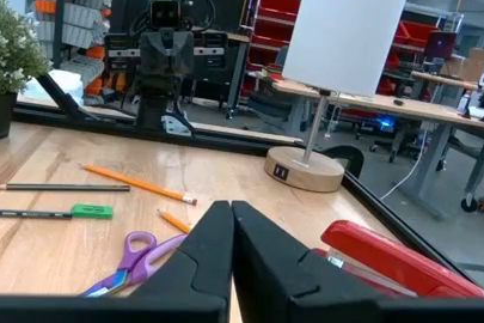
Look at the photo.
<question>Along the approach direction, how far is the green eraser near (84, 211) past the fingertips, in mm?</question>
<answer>307 mm</answer>
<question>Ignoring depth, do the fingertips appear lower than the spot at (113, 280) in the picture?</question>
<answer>Nope</answer>
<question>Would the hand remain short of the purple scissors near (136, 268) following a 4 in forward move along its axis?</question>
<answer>Yep</answer>
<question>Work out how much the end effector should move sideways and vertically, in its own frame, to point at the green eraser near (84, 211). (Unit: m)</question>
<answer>0.139 m left / 0.175 m down</answer>
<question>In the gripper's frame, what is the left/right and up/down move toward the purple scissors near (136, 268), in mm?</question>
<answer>65 mm left / 187 mm down</answer>
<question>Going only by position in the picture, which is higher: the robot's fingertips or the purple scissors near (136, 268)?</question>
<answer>The robot's fingertips</answer>
